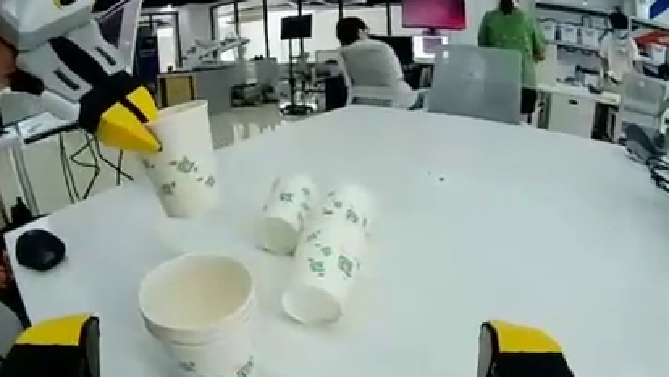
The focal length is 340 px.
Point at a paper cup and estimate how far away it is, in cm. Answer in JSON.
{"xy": [181, 172], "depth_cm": 24.8}
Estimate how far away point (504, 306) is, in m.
0.258
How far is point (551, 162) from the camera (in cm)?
59.7
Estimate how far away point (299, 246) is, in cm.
30.2
